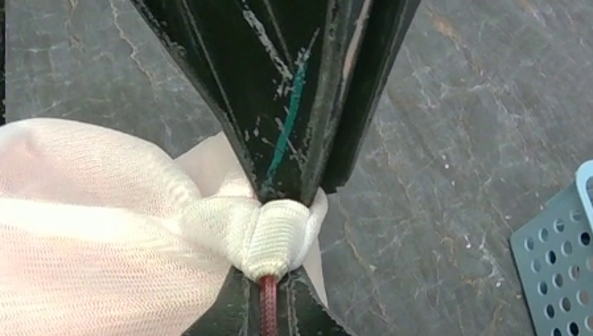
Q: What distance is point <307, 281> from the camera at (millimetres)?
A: 122mm from the camera.
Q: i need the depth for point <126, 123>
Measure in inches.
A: About 14in from the camera.
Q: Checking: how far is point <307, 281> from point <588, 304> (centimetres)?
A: Just about 26cm.
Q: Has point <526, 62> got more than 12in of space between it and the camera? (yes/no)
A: yes
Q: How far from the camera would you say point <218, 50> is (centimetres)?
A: Approximately 13cm.
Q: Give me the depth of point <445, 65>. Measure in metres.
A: About 0.46m.
